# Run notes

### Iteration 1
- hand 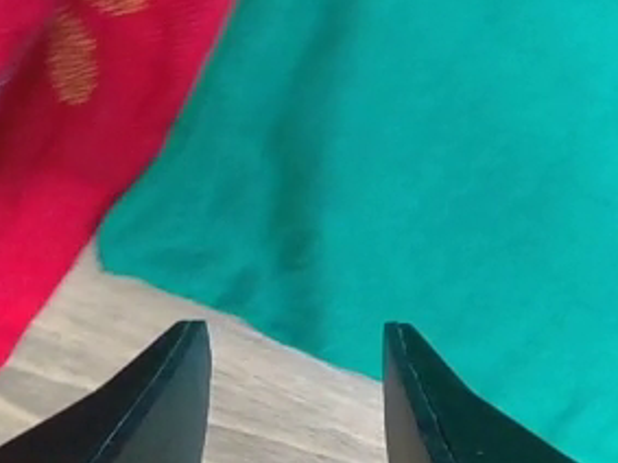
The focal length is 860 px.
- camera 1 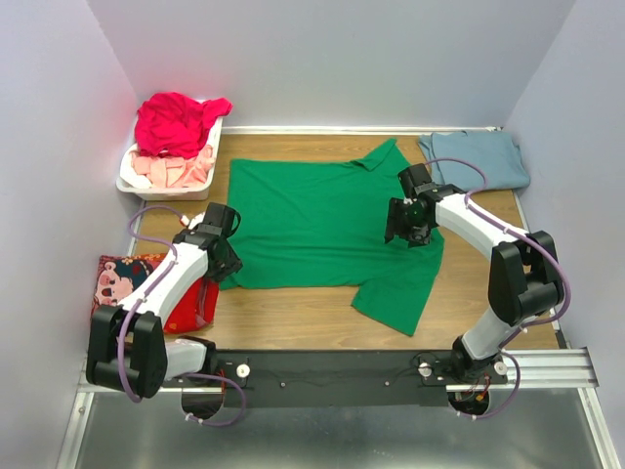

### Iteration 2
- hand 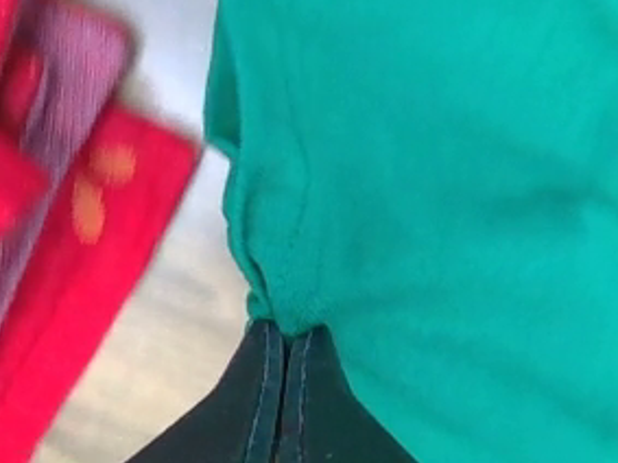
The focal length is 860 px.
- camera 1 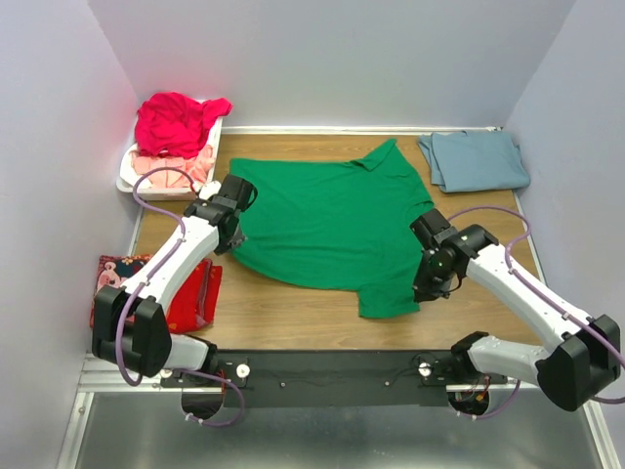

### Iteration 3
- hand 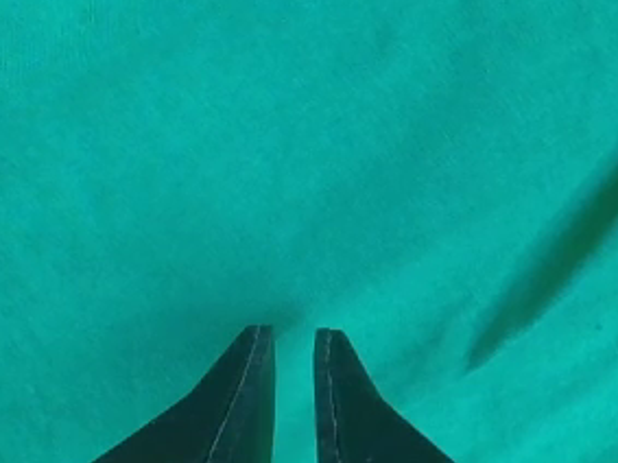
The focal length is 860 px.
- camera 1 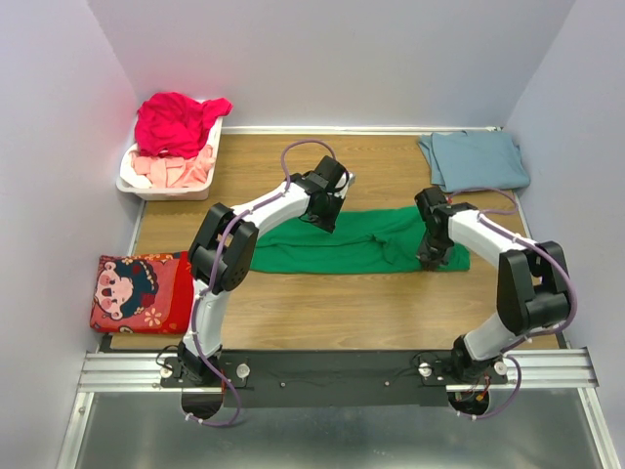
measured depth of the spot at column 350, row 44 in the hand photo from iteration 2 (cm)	22.8
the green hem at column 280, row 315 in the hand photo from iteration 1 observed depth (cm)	19.9
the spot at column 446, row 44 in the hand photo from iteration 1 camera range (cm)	17.1
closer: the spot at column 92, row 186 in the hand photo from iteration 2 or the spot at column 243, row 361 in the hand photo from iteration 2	spot at column 243, row 361 in the hand photo from iteration 2
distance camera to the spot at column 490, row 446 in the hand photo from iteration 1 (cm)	9.0
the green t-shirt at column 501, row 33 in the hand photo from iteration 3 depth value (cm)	16.0
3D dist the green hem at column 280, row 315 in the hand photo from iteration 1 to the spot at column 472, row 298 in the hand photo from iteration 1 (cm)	4.5
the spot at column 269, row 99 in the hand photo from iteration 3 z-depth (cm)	15.9
